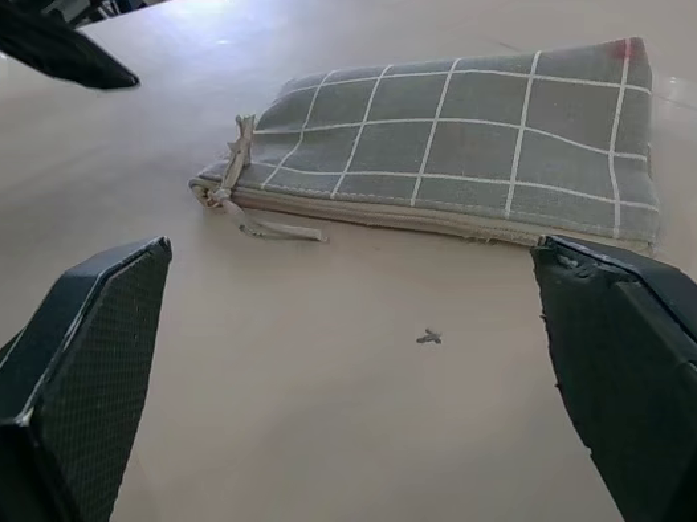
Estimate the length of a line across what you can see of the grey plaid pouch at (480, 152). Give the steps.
True size ~ 21.7 cm
Edge pixels: (210, 166), (648, 144)
Apparent size = sqrt((648 - 210)**2 + (166 - 144)**2) = 439 px
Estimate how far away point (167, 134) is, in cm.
35.3
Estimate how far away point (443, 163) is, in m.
0.239
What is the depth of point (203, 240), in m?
0.254
